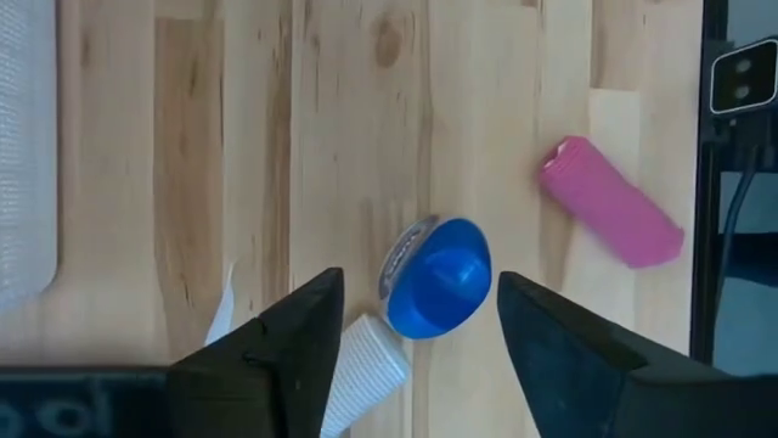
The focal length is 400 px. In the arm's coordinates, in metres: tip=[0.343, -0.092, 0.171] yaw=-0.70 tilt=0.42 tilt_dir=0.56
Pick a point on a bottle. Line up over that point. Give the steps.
Bottle: pixel (434, 279)
Where the gripper would land: (374, 261)
Error right in the picture ≈ 0.021 m
Error up in the picture ≈ -0.005 m
Picture right, in the arm's axes = (cos(yaw), sin(yaw)) = (cos(-0.70), sin(-0.70)) = (0.765, -0.644)
Picture up, in the arm's axes = (-sin(yaw), cos(yaw)) = (0.644, 0.765)
Move = error right · picture right + error up · picture up = 0.021 · (0.765, -0.644) + (-0.005) · (0.644, 0.765) = (0.013, -0.017) m
Target = tip + move = (0.343, -0.092) + (0.013, -0.017) = (0.356, -0.109) m
Length of the move = √(0.013² + (-0.017)²) = 0.021 m
Lined up already (within 0.02 m)? 0.021 ≥ 0.02, so no
